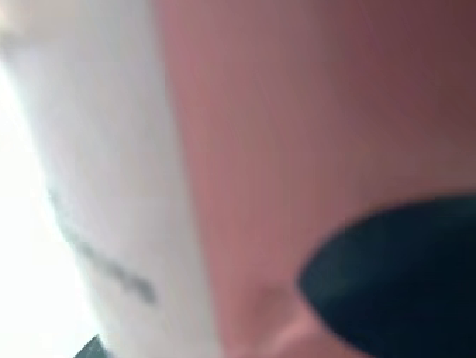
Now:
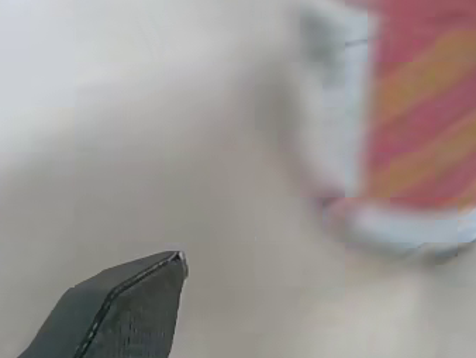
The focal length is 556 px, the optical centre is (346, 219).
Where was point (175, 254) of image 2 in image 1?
out of view
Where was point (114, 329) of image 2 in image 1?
on the gripper
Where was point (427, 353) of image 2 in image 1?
out of view
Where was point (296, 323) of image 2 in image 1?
out of view
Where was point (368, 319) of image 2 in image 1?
out of view
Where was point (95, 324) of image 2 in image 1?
on the gripper
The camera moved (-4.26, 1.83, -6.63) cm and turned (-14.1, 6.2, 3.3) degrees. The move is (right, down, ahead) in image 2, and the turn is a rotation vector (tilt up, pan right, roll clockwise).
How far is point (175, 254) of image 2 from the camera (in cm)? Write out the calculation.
Same point in image 1: out of view, so can't triangulate
Depth ≈ 9.8 cm
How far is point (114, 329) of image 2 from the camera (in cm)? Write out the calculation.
Same point in image 1: it moves with the camera, so can't triangulate
Depth ≈ 7.2 cm
